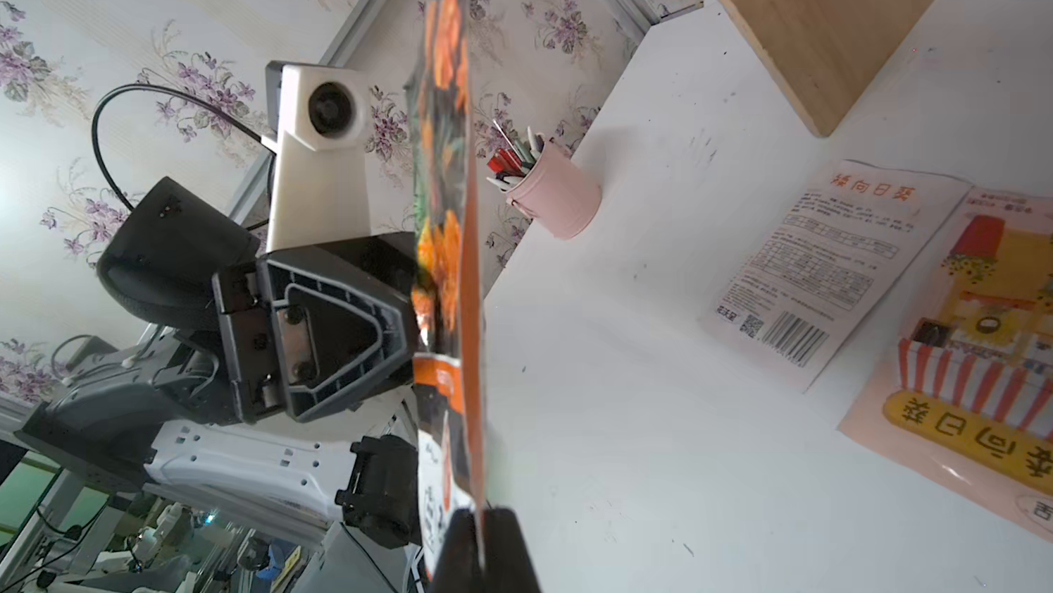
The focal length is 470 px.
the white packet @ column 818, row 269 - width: 10 cm
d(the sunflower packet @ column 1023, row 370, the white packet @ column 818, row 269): 13 cm
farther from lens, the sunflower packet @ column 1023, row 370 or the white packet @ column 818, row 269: The white packet
